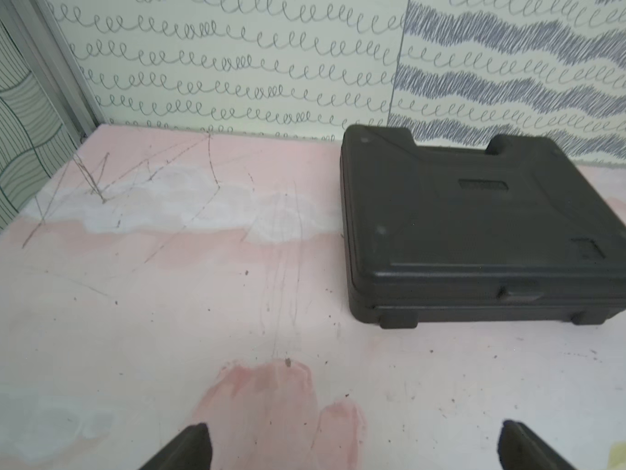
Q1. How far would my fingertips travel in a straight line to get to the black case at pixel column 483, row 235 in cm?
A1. 17.6 cm.

